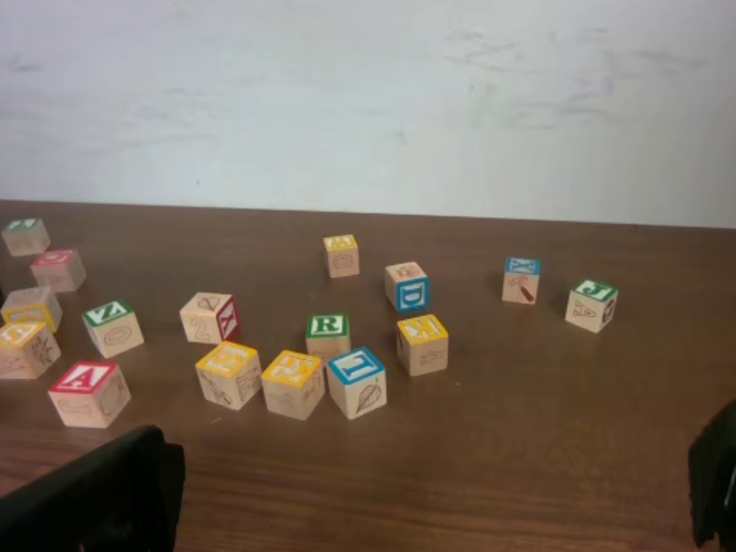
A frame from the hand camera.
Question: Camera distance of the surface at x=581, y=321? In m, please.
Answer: That's 0.418 metres.

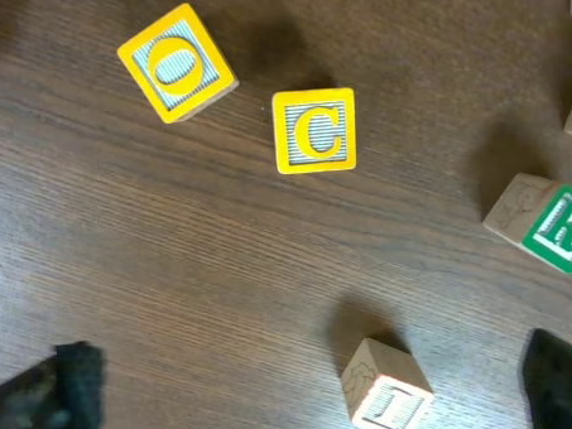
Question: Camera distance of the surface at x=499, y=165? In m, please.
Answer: That's 0.189 metres.

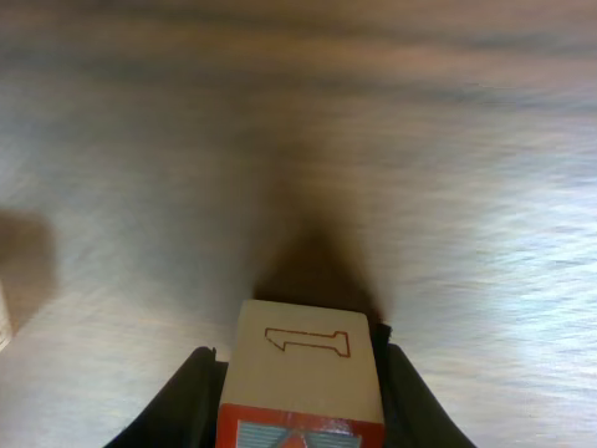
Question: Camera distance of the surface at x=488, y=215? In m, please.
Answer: That's 0.082 metres.

